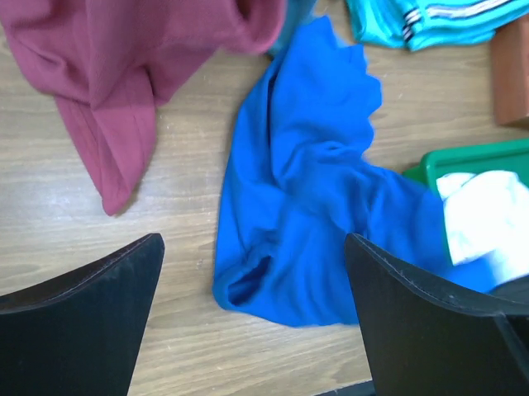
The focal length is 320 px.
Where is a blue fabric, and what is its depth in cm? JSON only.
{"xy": [300, 190], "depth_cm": 32.9}
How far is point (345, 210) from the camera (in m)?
0.342
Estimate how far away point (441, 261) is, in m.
0.337
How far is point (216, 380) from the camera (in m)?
0.334
